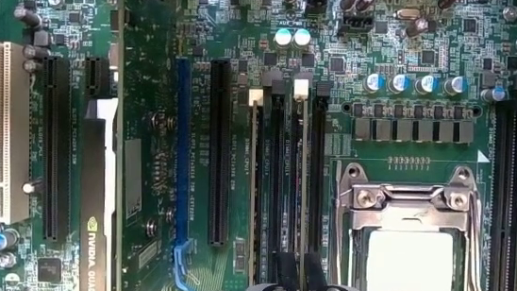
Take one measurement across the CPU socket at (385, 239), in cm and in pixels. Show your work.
Actual span ≈ 7.4 cm
Endpoints: (333, 238), (479, 243)
Span in pixels = √((479 - 333)² + (243 - 238)²) = 146 px
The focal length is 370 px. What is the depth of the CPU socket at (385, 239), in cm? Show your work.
Depth = focal length · actual span / span in pixels = 370 · 7.4 / 146 = 18.8 cm
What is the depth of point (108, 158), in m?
0.118
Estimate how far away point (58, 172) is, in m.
0.181
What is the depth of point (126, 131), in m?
0.120
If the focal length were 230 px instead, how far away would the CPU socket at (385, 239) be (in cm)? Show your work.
Depth = focal length · actual span / span in pixels = 230 · 7.4 / 146 = 11.7 cm
